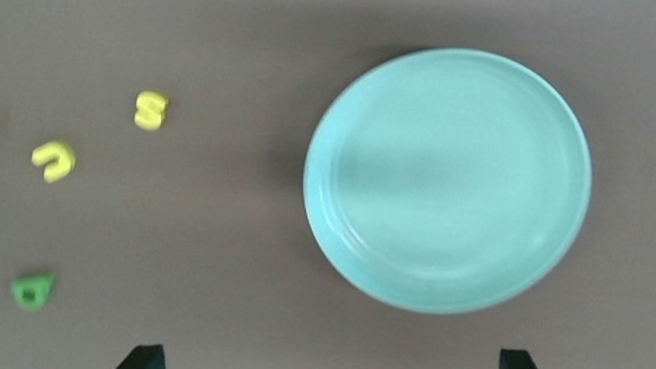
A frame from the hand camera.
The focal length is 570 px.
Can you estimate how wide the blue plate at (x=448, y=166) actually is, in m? About 0.198 m.
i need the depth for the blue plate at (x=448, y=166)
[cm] The depth is 40.8 cm.
